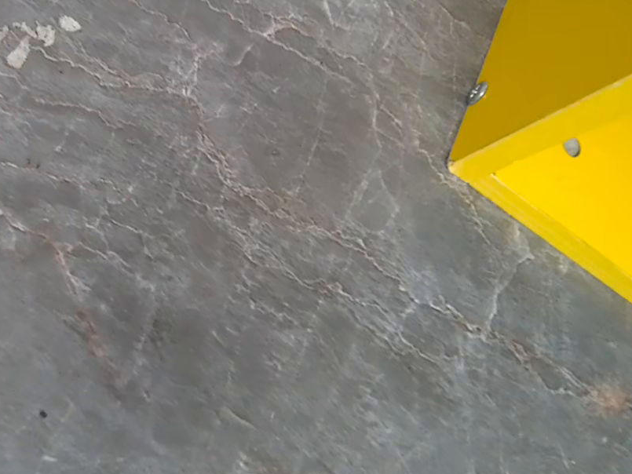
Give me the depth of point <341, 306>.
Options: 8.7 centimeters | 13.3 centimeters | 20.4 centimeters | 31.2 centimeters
20.4 centimeters
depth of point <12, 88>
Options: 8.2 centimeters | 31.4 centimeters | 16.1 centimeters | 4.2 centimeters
16.1 centimeters
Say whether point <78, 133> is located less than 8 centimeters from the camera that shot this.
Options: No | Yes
No
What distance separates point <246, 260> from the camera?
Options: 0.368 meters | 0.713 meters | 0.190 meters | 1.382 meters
0.190 meters
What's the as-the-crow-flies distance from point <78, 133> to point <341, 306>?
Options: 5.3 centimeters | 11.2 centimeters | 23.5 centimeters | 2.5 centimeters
11.2 centimeters
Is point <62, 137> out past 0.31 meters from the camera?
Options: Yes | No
No
